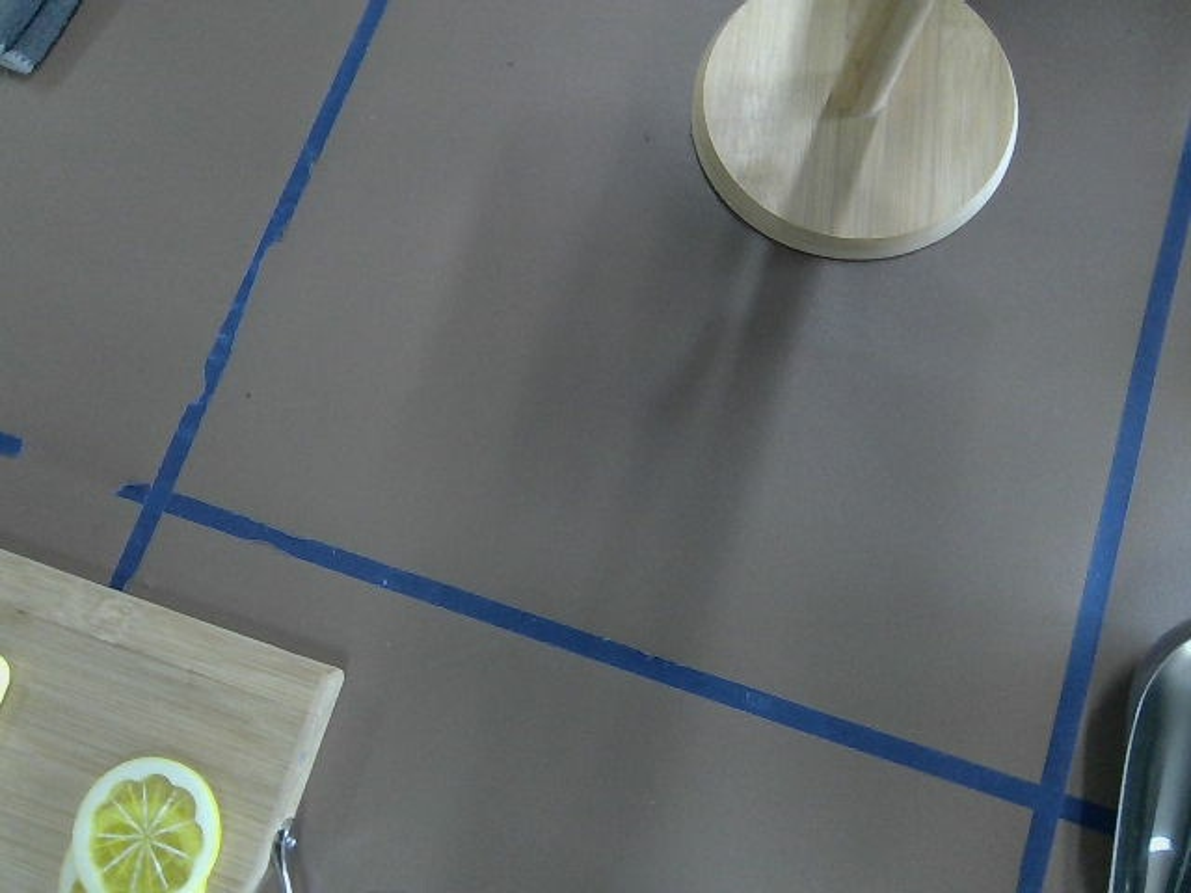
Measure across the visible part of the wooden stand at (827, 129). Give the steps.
Real size: about 14.8 cm
Edge pixels: (693, 129), (1017, 129)
Size in the image = 1017 - 693 = 324 px
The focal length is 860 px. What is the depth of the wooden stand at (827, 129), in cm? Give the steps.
Depth = focal length * real size / size in the image = 860 * 14.8 / 324 = 39.3 cm
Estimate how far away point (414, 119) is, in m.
0.422
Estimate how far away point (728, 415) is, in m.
0.384
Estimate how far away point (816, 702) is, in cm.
35.7
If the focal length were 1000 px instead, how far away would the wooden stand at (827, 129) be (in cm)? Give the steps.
Depth = focal length * real size / size in the image = 1000 * 14.8 / 324 = 45.7 cm
